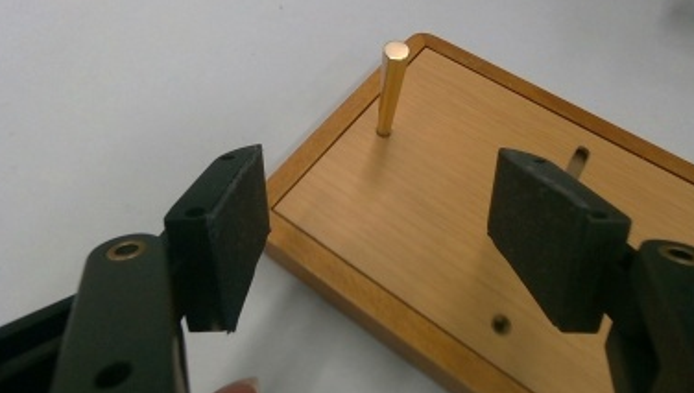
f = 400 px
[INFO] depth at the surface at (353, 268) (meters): 0.123
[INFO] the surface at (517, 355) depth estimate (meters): 0.113
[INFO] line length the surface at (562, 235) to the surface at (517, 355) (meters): 0.051
